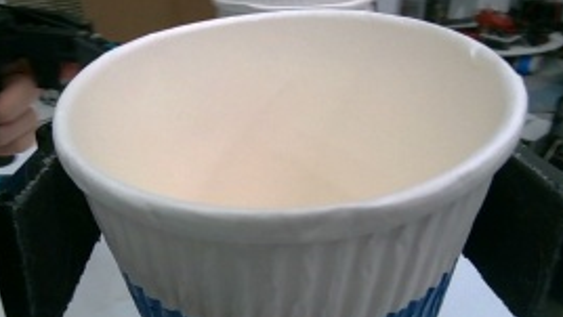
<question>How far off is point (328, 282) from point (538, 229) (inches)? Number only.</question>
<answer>1.7</answer>
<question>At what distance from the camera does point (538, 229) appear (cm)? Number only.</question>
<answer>7.9</answer>
